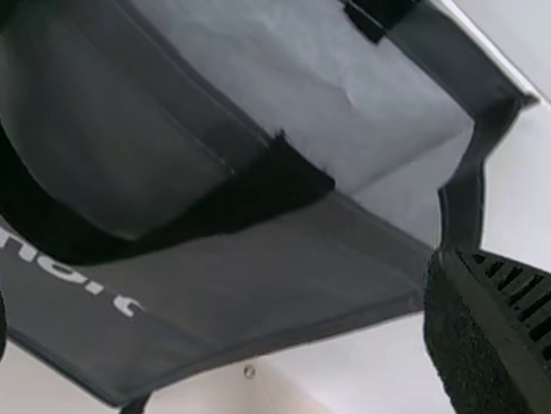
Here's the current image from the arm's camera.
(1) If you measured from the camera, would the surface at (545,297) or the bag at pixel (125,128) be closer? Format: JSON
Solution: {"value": "surface at (545,297)"}
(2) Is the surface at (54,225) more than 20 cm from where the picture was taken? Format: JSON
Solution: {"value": true}
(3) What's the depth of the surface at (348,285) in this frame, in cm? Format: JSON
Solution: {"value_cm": 26.8}
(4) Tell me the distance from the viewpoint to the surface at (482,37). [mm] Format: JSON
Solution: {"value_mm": 327}
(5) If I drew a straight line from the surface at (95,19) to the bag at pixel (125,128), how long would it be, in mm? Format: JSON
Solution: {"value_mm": 44}
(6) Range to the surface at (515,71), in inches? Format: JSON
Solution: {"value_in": 13.0}
